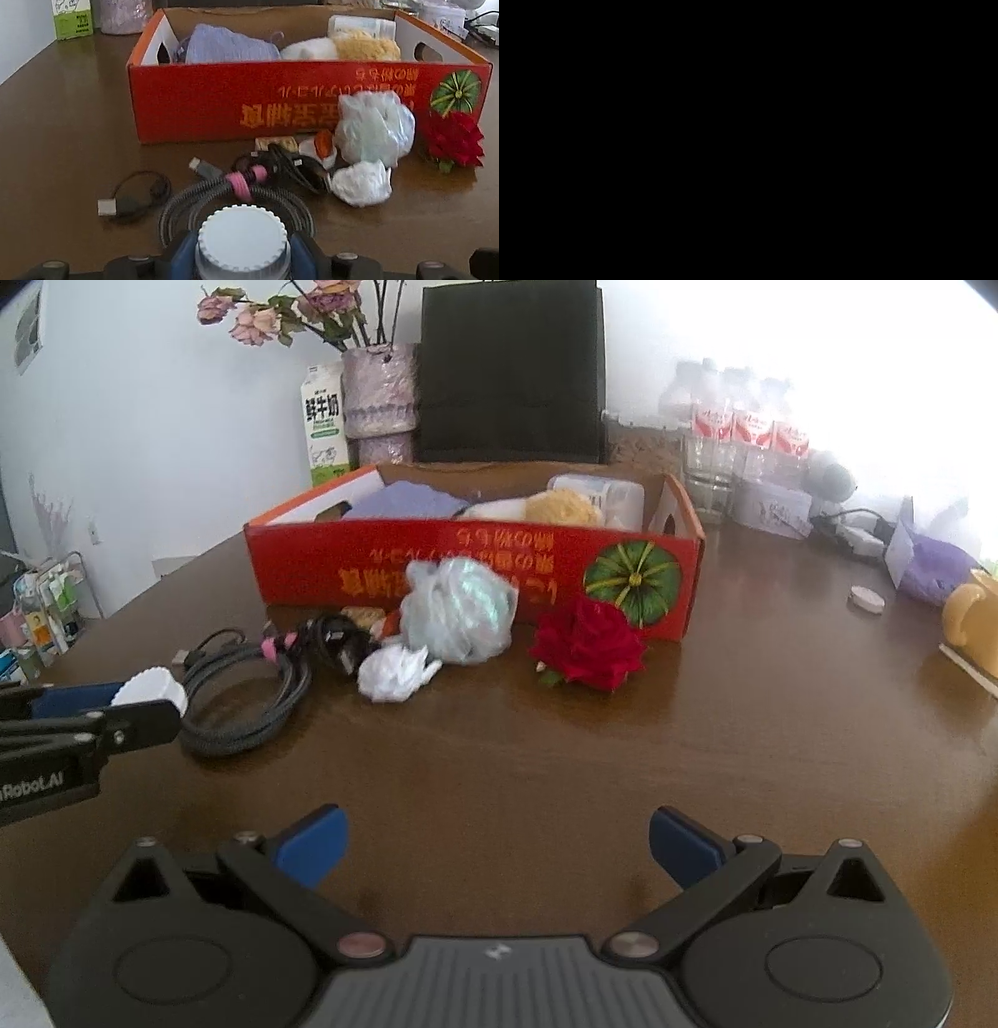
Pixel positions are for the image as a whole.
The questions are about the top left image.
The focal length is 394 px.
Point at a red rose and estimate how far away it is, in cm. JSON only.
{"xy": [456, 139], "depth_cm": 28.4}
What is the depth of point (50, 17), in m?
0.735
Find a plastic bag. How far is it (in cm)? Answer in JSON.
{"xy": [377, 128], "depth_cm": 26.4}
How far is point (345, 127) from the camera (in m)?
0.280
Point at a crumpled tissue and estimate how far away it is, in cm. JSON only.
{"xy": [361, 183], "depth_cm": 25.4}
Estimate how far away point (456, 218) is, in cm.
24.3
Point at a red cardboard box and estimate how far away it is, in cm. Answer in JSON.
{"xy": [301, 102], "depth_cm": 31.6}
